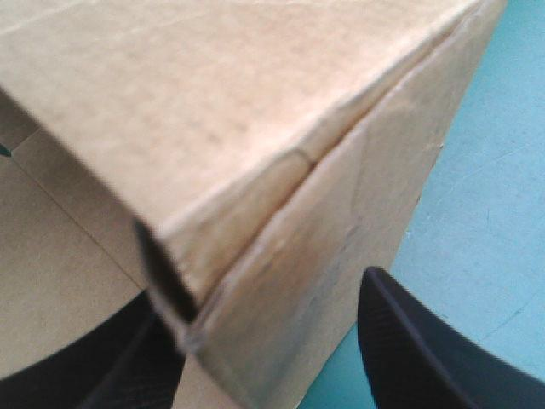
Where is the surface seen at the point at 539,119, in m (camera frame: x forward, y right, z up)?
(0.273, 0.172, 0.042)

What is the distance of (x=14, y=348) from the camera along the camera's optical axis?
26.0cm

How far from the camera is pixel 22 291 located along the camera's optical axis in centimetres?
27.6

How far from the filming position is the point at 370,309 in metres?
0.11

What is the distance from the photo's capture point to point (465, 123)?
0.916ft

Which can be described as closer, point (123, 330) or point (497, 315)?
point (123, 330)

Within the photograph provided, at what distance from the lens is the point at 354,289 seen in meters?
0.18

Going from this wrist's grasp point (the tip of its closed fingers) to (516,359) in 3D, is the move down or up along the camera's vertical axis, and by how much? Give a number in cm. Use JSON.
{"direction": "down", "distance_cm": 5.7}

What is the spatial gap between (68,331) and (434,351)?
24.5 centimetres

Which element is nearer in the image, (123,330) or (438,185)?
(123,330)

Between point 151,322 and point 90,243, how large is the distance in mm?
219

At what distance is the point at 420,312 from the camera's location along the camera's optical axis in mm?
93

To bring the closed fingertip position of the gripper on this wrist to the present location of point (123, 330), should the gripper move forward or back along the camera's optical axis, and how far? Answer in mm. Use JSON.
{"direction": "back", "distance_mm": 40}

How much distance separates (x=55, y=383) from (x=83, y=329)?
21.9cm

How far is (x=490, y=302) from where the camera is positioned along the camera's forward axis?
0.757ft

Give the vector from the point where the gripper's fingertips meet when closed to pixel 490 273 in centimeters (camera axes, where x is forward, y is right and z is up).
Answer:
(11.5, 12.1, -1.8)

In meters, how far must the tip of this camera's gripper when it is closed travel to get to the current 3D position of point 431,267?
0.15

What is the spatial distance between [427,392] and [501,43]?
0.30m

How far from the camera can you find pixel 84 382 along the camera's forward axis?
0.212 ft

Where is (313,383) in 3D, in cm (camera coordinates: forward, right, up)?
(22.5, 2.2, -10.5)

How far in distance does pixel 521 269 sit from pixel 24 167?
33.8 centimetres

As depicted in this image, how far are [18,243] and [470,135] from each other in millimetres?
312

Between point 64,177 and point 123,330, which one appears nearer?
point 123,330

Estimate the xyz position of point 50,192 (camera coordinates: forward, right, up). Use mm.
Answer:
(305, -159, -5)

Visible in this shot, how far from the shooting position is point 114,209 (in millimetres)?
291
